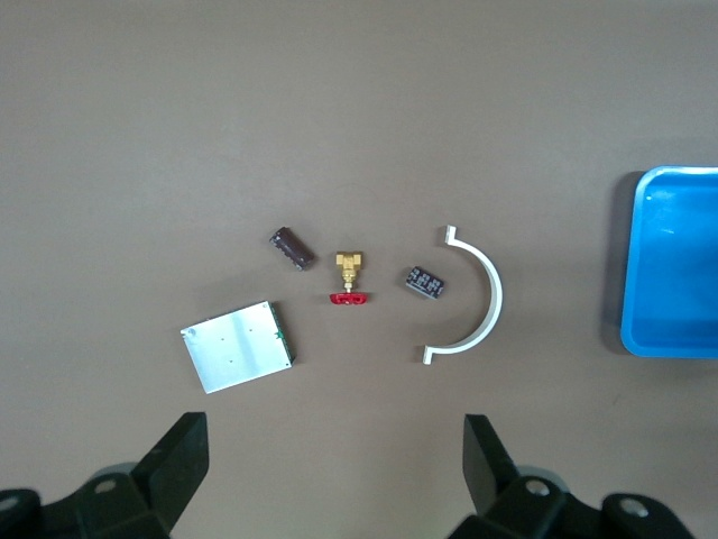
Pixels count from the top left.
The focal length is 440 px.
Estimate the metal plate at column 238, row 347's real width, not how big it looks in the image. (in cm) Use a full sentence. The metal plate at column 238, row 347 is approximately 13.0 centimetres in width.
Depth estimate for the dark brown cylindrical capacitor, please. (in cm) Use a full sentence. The dark brown cylindrical capacitor has a depth from the camera of 59.6 centimetres.
How far is the dark brown cylindrical capacitor at column 283, row 240 away from the metal plate at column 238, row 347, in cm? Use a full sentence. From the dark brown cylindrical capacitor at column 283, row 240 to the metal plate at column 238, row 347 it is 16.0 centimetres.
